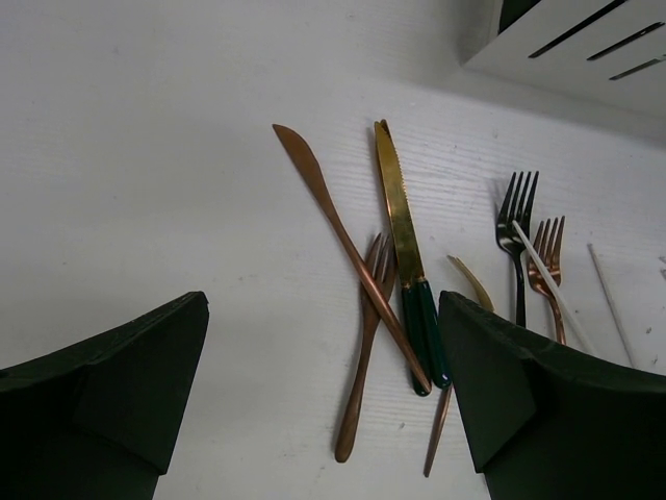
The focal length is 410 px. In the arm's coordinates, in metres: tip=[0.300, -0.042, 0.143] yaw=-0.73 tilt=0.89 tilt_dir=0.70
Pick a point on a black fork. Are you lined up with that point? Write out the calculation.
Black fork: at (514, 208)
Where the gripper would land if lowered straight down: (295, 277)
Gap right in the picture ~ 0.163 m
Gap up in the picture ~ 0.048 m
Picture right, in the arm's axes = (cos(yaw), sin(yaw)) = (cos(-0.73), sin(-0.73)) = (0.745, -0.667)
Picture up, in the arm's axes = (-sin(yaw), cos(yaw)) = (0.667, 0.745)
Move = gap right * picture right + gap up * picture up = 0.163 * (0.745, -0.667) + 0.048 * (0.667, 0.745) = (0.153, -0.073) m
New position = tip + move = (0.300, -0.042) + (0.153, -0.073) = (0.453, -0.115) m
Length of the move = sqrt(0.153**2 + (-0.073)**2) = 0.170 m
Lined up (within 0.02 m)? 0.170 >= 0.02, so no
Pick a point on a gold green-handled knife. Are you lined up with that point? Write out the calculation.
Gold green-handled knife: at (419, 309)
Where the gripper would land if lowered straight down: (295, 277)
Gap right in the picture ~ 0.088 m
Gap up in the picture ~ -0.025 m
Picture right, in the arm's axes = (cos(yaw), sin(yaw)) = (cos(-0.73), sin(-0.73)) = (0.745, -0.667)
Picture up, in the arm's axes = (-sin(yaw), cos(yaw)) = (0.667, 0.745)
Move = gap right * picture right + gap up * picture up = 0.088 * (0.745, -0.667) + (-0.025) * (0.667, 0.745) = (0.049, -0.077) m
New position = tip + move = (0.300, -0.042) + (0.049, -0.077) = (0.349, -0.119) m
Length of the move = sqrt(0.049**2 + (-0.077)**2) = 0.091 m
Lined up (within 0.02 m)? 0.091 >= 0.02, so no
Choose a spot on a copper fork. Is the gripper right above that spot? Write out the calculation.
Copper fork: at (548, 240)
Where the gripper would land if lowered straight down: (295, 277)
Gap right in the picture ~ 0.194 m
Gap up in the picture ~ 0.025 m
Picture right, in the arm's axes = (cos(yaw), sin(yaw)) = (cos(-0.73), sin(-0.73)) = (0.745, -0.667)
Picture up, in the arm's axes = (-sin(yaw), cos(yaw)) = (0.667, 0.745)
Move = gap right * picture right + gap up * picture up = 0.194 * (0.745, -0.667) + 0.025 * (0.667, 0.745) = (0.161, -0.111) m
New position = tip + move = (0.300, -0.042) + (0.161, -0.111) = (0.461, -0.153) m
Length of the move = sqrt(0.161**2 + (-0.111)**2) = 0.196 m
Lined up (within 0.02 m)? 0.196 >= 0.02, so no
